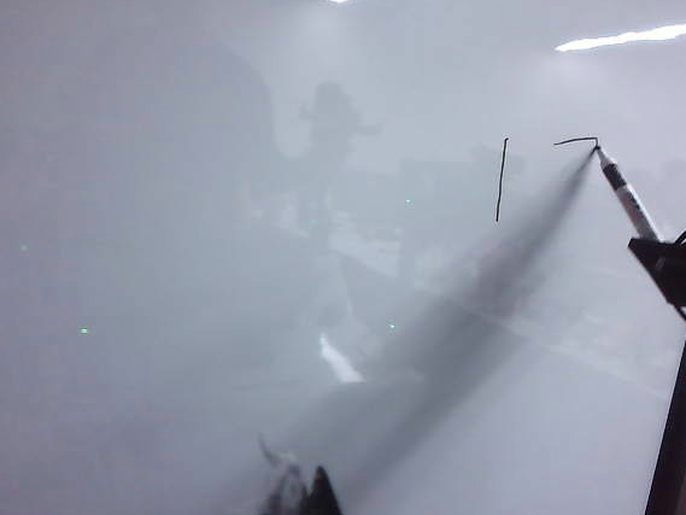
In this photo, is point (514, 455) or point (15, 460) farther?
point (514, 455)

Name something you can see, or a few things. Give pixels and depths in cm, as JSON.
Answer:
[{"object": "whiteboard", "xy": [203, 280], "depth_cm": 38.8}]

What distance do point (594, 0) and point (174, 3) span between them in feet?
1.300

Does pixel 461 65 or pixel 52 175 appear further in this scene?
pixel 461 65

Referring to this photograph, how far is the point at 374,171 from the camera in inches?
17.16

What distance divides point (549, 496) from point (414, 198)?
14.95 inches

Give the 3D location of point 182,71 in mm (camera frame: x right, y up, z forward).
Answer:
(-101, 117, 353)

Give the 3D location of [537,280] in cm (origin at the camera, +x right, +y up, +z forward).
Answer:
(19.4, -2.3, 54.3)

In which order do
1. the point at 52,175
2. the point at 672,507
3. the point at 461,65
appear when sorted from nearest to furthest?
the point at 52,175, the point at 461,65, the point at 672,507

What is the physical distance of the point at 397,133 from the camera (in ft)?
1.461

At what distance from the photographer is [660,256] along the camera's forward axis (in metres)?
0.430

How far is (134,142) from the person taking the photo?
348mm

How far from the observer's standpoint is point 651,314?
62.7 centimetres

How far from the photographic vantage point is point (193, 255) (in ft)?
1.261

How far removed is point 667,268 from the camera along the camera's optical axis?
15.95 inches

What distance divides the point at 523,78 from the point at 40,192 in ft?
1.311

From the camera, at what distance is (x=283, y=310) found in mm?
416

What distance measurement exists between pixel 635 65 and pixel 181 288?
0.499m
